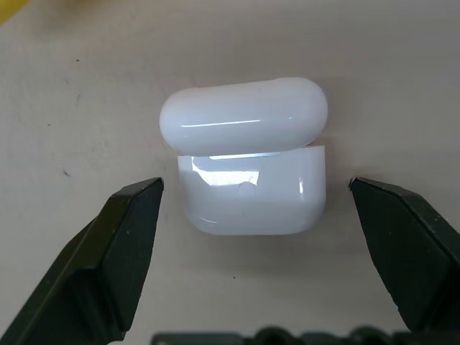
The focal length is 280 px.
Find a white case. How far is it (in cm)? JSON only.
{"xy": [248, 165], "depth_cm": 9.1}
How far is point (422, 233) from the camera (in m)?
0.066
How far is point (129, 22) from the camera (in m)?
0.113
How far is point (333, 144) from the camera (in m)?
0.102
